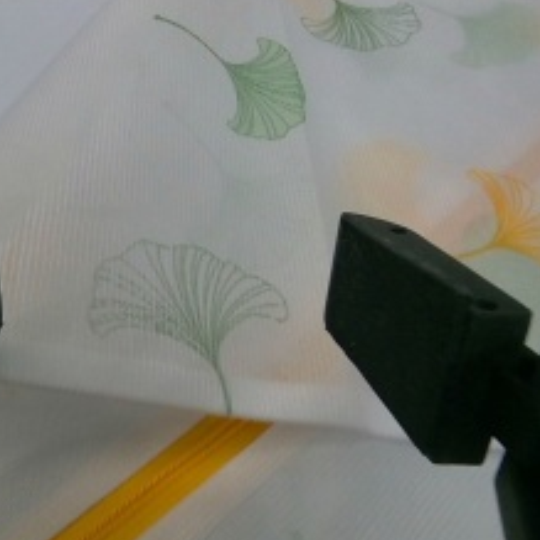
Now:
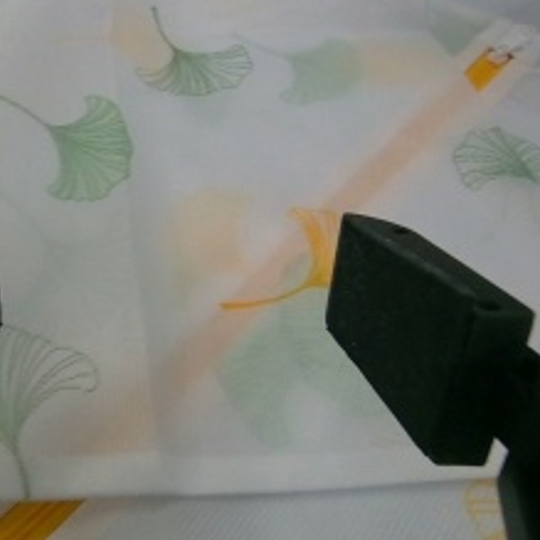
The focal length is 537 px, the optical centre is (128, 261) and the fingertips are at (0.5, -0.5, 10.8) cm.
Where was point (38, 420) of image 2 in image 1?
[233, 341]
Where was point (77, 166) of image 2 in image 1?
[254, 105]
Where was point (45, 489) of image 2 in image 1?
[244, 407]
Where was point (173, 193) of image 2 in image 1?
[350, 141]
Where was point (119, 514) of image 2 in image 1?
[311, 442]
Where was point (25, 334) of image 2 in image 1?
[216, 258]
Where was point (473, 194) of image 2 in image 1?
out of view
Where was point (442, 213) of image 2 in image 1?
out of view
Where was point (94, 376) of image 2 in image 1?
[284, 307]
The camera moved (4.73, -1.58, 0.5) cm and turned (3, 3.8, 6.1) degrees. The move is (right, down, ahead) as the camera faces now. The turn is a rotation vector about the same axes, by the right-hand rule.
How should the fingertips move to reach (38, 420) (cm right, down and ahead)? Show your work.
In image 1: (233, 341)
Lens distortion: small
Corrected for the turn = (233, 341) rotated by (-3, -3.8, -6.1) degrees = (207, 359)
Parallax in x = 207 − 38 = 169 px
Pixels from centre = 207 − 128 = 79 px
Depth = (focal length × move right − pixels from centre × move ahead) / parallax = (537 × 4.73 − 79 × 0.5) / 169 = (2540.01 − 39.5) / 169 = 2500.51 / 169 = 14.8 cm
Right of the camera = (x − centre x) × depth / focal length = (38 − 128) × 14.8 / 537 = -2.5 cm
Down from the camera = (y − centre y) × depth / focal length = (420 − 261) × 14.8 / 537 = 4.4 cm
Offset = (right, down, depth) − fingertips = (-2.5, 4.4, 14.8) − (0.5, -0.5, 10.8) = (-3.0, 4.9, 4.0) cm
Between the fingers? no
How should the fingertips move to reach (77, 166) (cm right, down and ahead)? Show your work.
In image 1: (254, 105)
Lens distortion: small
Corrected for the turn = (254, 105) rotated by (-3, -3.8, -6.1) degrees = (200, 126)
Parallax in x = 200 − 77 = 123 px
Pixels from centre = 200 − 128 = 72 px
Depth = (focal length × move right − pixels from centre × move ahead) / parallax = (537 × 4.73 − 72 × 0.5) / 123 = (2540.01 − 36) / 123 = 2504.01 / 123 = 20.4 cm
Right of the camera = (x − centre x) × depth / focal length = (77 − 128) × 20.4 / 537 = -1.9 cm
Down from the camera = (y − centre y) × depth / focal length = (166 − 261) × 20.4 / 537 = -3.6 cm
Offset = (right, down, depth) − fingertips = (-1.9, -3.6, 20.4) − (0.5, -0.5, 10.8) = (-2.4, -3.1, 9.6) cm
Between the fingers? no
